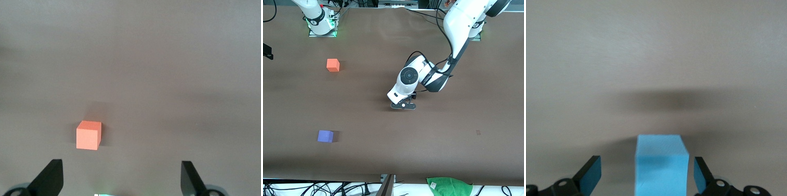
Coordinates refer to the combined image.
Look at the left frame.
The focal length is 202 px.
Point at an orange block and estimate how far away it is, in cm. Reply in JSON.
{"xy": [89, 135], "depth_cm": 57.3}
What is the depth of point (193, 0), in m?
0.532
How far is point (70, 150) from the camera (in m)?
0.650
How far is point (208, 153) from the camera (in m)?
0.651
